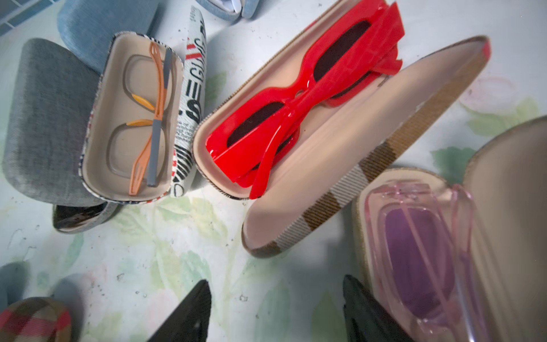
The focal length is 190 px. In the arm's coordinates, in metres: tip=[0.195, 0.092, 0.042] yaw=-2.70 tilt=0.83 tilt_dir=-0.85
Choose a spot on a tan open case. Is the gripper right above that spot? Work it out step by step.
Tan open case: at (485, 189)
Where the gripper would land: (292, 276)
Error right in the image: about 0.117 m
Error up in the image: about 0.050 m
Image right, in the arm's axes = (cos(yaw), sin(yaw)) = (cos(-2.70), sin(-2.70)) = (-0.904, -0.427)
Image up, in the arm's axes = (-sin(yaw), cos(yaw)) = (0.427, -0.904)
Move = error right * image right + error up * image up = 0.117 * (-0.904, -0.427) + 0.050 * (0.427, -0.904) = (-0.084, -0.095) m
New position = tip + move = (0.195, 0.092) + (-0.084, -0.095) = (0.111, -0.003) m
Length of the move = sqrt((-0.084)^2 + (-0.095)^2) = 0.127 m
Lined up (within 0.02 m)? 0.127 >= 0.02, so no
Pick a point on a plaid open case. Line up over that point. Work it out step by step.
Plaid open case: at (340, 183)
Where the gripper would land: (292, 276)
Error right in the image: about 0.033 m
Error up in the image: about 0.042 m
Image right, in the arm's axes = (cos(yaw), sin(yaw)) = (cos(-2.70), sin(-2.70)) = (-0.904, -0.427)
Image up, in the arm's axes = (-sin(yaw), cos(yaw)) = (0.427, -0.904)
Move = error right * image right + error up * image up = 0.033 * (-0.904, -0.427) + 0.042 * (0.427, -0.904) = (-0.012, -0.052) m
New position = tip + move = (0.195, 0.092) + (-0.012, -0.052) = (0.183, 0.040) m
Length of the move = sqrt((-0.012)^2 + (-0.052)^2) = 0.053 m
Already lined up (within 0.02 m)? 0.053 >= 0.02, so no
